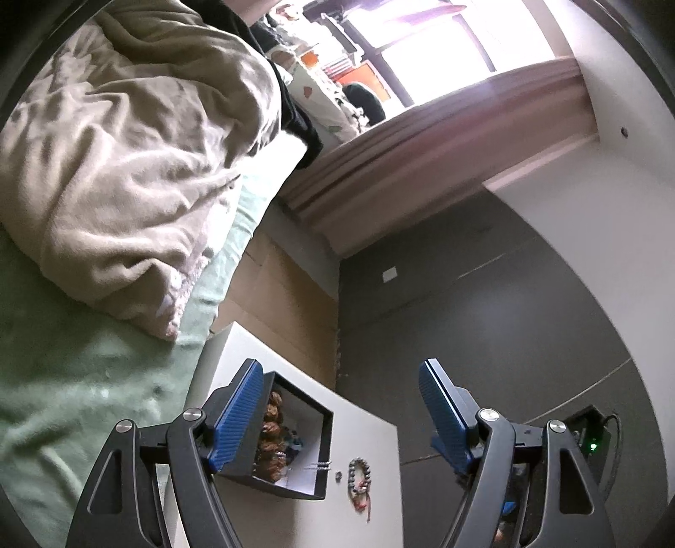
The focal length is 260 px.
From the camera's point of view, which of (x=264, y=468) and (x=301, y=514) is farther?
(x=301, y=514)

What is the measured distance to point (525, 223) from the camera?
3.430 feet

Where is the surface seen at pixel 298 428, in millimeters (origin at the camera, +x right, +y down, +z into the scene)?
(-53, 174, 299)

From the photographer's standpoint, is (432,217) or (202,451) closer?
(202,451)

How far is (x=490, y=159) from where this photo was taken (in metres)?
1.249

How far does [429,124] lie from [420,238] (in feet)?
2.270

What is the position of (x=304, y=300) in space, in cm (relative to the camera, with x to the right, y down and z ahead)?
(-17.3, 3.7, 129.0)

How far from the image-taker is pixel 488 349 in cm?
82.9

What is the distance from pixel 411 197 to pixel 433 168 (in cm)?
23.4

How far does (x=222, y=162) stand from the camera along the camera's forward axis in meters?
0.349

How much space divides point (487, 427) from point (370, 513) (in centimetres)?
40.6

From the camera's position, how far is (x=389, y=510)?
35.0cm

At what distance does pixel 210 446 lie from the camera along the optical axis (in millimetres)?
65

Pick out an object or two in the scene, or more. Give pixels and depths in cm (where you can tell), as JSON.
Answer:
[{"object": "silver chain", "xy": [328, 463]}, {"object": "white table", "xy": [371, 430], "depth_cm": 44.5}, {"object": "dark grey wall", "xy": [485, 321], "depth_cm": 90.8}]

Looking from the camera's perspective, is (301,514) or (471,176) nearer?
(301,514)

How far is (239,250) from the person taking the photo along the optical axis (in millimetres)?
399

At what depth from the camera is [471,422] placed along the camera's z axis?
0.070 metres

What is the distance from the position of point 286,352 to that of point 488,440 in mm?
1002
